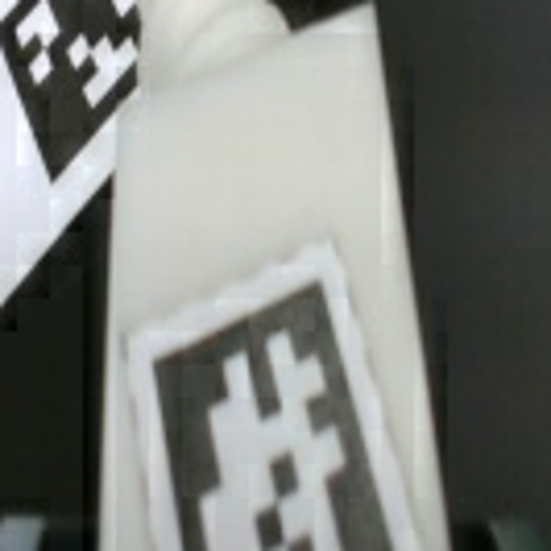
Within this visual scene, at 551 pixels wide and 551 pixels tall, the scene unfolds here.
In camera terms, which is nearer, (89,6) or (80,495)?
(80,495)

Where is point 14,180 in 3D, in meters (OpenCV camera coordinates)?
(-0.083, -0.017, 0.202)

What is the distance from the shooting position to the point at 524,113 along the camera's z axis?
0.600ft

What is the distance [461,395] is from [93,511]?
9.4cm

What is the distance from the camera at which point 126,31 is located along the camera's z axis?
211 millimetres

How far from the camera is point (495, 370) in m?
0.17

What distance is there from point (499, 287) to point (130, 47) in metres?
0.12

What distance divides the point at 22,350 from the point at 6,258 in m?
0.02

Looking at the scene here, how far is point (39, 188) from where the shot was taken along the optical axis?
0.20 meters

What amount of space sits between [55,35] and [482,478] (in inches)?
6.02

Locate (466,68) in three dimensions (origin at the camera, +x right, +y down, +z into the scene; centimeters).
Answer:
(5.4, -3.3, 18.9)

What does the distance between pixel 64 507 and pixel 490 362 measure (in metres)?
0.11

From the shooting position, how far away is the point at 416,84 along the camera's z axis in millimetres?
190

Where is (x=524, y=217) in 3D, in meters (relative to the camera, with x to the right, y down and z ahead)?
(0.064, -0.009, 0.175)

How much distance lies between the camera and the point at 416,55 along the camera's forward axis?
19.2 cm

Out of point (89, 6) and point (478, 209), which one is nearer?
point (478, 209)

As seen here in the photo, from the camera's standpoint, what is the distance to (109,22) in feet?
0.70

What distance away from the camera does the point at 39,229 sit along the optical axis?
0.20 meters

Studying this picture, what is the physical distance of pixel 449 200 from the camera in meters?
0.18
